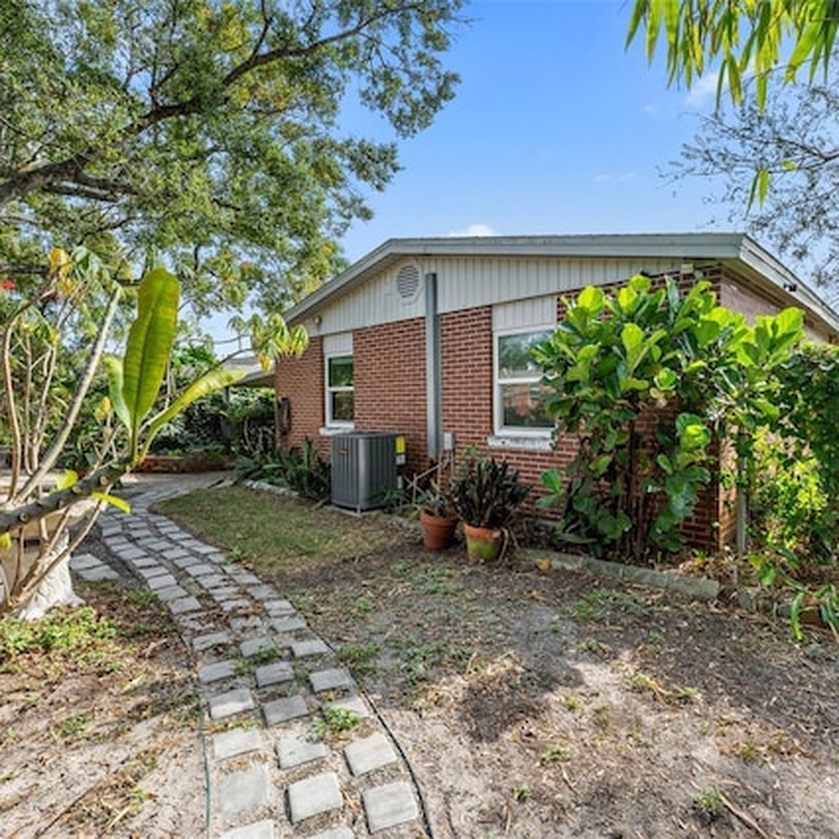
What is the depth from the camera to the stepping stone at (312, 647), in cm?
328.1
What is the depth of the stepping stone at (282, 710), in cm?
262.8
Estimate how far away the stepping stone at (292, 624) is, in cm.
363.7
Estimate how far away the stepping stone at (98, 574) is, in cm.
471.5
